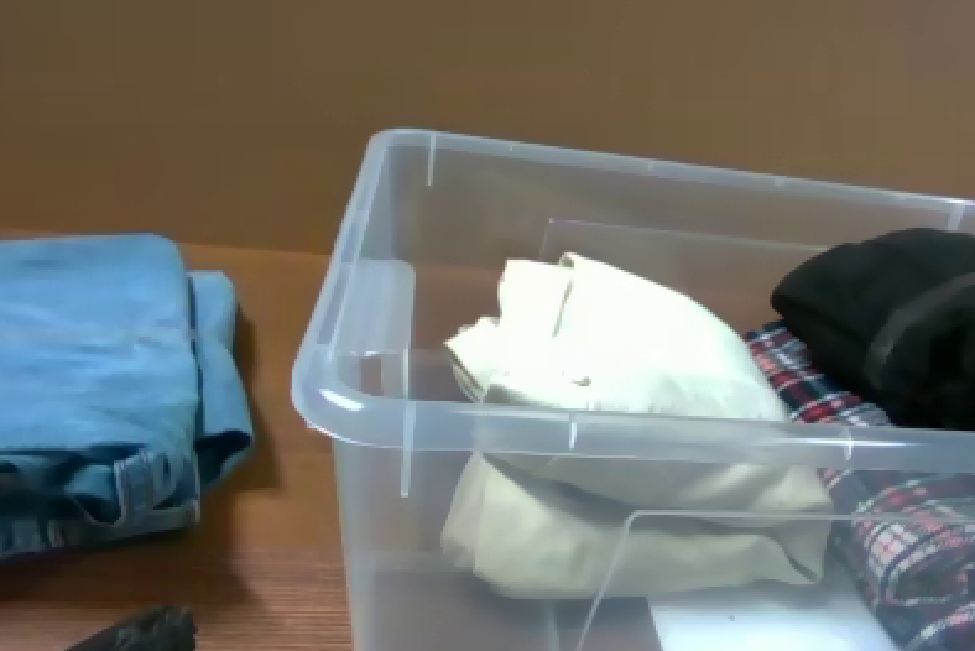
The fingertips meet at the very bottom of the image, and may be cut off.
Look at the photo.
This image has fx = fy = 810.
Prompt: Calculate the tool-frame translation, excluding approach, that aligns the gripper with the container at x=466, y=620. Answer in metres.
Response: 0.040 metres to the left, 0.115 metres down.

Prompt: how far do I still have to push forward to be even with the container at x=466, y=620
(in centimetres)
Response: Approximately 12.3 centimetres.

